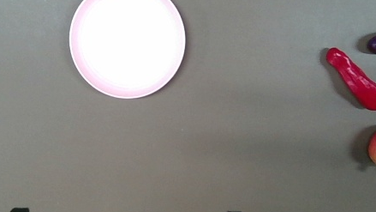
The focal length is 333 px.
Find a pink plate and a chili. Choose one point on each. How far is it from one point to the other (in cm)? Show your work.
Pink plate: pixel (127, 39), depth ≈ 58.4 cm
Chili: pixel (359, 77), depth ≈ 55.1 cm
Difference across the image ≈ 39.5 cm
Depth difference = 58.4 − 55.1 = 3.3 cm
Total distance = √(difference across the image² + depth difference²) = √(39.5² + 3.3²) = 39.6 cm
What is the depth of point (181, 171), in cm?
63.0
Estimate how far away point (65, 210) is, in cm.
65.7
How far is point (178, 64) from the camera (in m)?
0.57
